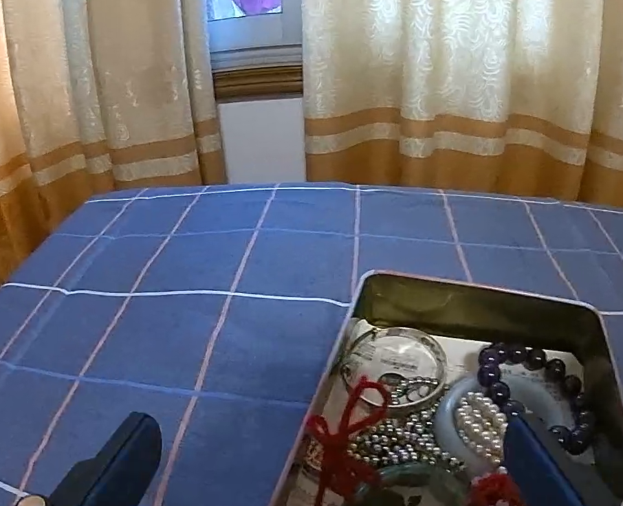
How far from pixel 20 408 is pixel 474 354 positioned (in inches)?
11.72

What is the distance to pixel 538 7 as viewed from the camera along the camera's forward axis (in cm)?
60.9

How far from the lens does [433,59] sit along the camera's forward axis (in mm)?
631

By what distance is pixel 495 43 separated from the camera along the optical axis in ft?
2.014

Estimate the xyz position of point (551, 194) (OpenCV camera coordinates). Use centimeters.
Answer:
(49.2, -13.3, 77.1)

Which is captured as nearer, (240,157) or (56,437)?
(56,437)

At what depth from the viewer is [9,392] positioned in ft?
0.748

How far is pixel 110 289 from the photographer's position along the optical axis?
324 millimetres

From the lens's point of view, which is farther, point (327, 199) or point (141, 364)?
point (327, 199)

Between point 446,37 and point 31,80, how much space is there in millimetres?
795

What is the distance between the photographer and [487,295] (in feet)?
0.770

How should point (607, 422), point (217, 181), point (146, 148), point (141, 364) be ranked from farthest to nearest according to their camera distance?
point (217, 181), point (146, 148), point (141, 364), point (607, 422)

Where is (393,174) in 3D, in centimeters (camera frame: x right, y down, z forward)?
(15.4, -15.0, 78.6)

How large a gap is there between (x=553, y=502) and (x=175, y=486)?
17.5 centimetres

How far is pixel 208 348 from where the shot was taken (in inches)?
10.32

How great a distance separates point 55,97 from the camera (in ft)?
2.367

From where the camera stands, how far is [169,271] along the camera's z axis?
342 mm

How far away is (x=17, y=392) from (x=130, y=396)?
9.4cm

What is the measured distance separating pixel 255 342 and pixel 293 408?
0.193 feet

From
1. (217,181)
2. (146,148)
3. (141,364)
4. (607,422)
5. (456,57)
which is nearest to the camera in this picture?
(607,422)

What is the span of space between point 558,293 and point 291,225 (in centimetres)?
24.2

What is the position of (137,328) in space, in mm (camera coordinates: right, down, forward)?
(-125, 52, 283)

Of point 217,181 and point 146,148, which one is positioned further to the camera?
point 217,181
